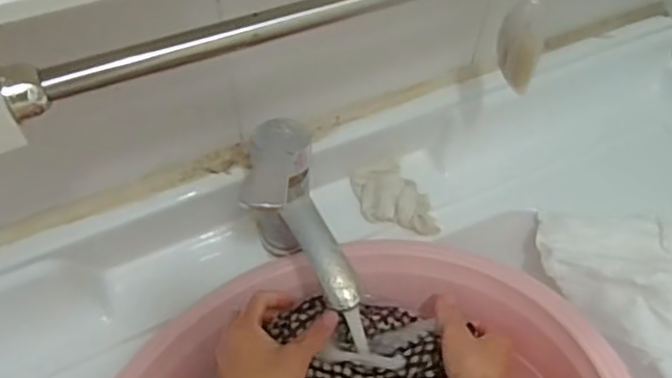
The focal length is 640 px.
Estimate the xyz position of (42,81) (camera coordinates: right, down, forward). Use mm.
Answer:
(-149, -57, 340)

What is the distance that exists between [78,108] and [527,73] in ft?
1.198

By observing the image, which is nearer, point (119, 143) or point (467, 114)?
point (119, 143)

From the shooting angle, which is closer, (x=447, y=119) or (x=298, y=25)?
(x=298, y=25)

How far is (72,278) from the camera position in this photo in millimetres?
601

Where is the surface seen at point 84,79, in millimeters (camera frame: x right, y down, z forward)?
(-133, -60, 353)

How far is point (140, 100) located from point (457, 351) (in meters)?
0.331

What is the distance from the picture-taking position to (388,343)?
21.75 inches

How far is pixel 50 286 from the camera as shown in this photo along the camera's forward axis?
1.943 ft

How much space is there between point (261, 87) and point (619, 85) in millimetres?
421

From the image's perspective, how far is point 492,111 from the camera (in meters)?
0.675

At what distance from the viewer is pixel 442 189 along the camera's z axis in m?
0.687

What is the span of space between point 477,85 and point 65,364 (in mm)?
465

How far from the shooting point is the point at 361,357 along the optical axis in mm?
537

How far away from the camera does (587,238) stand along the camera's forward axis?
66.5 cm

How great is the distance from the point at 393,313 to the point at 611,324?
0.761 ft

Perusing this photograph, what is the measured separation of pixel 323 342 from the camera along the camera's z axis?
536mm

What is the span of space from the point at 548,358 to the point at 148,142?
0.387 m

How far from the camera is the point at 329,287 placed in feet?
1.666

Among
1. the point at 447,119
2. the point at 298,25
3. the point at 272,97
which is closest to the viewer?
the point at 298,25

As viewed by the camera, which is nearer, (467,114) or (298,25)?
(298,25)

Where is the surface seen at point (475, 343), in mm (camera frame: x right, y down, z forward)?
(114, 122, 523)

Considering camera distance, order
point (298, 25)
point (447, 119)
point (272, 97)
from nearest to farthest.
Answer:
point (298, 25)
point (272, 97)
point (447, 119)
